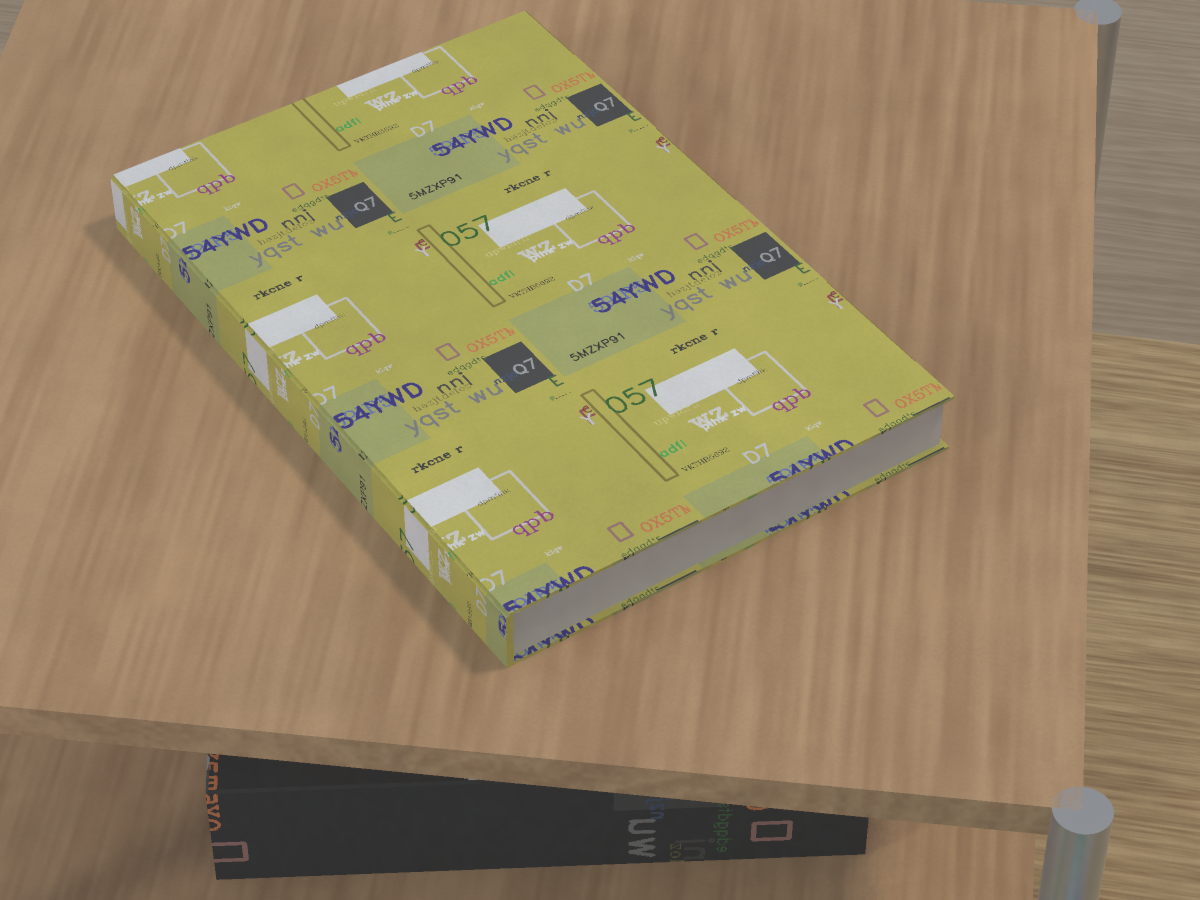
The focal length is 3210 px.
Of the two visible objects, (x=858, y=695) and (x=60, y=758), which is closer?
(x=858, y=695)

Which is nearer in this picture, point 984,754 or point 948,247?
point 984,754

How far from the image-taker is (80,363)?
32.92 inches

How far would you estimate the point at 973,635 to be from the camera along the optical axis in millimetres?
768

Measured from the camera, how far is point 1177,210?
233.1cm

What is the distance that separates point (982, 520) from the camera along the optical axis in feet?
2.61

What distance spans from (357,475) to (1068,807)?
0.19 metres

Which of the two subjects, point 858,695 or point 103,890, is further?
point 103,890

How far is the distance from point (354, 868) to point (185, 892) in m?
0.05

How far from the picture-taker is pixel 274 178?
0.86 metres

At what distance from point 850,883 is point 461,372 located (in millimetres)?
193

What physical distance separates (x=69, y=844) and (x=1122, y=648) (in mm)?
426

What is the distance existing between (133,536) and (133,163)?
0.481ft

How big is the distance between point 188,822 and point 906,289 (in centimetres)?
25.2

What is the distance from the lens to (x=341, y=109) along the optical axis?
2.900 ft

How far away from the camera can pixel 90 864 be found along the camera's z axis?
0.89 meters

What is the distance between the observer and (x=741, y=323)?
0.82 meters

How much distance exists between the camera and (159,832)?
902mm

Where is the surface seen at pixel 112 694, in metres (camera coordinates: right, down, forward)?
(-0.115, 0.057, 0.753)

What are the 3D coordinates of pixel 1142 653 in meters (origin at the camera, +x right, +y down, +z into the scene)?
(0.195, 0.073, 1.154)

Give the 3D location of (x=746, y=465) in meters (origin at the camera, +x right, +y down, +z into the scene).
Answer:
(0.036, 0.004, 0.783)
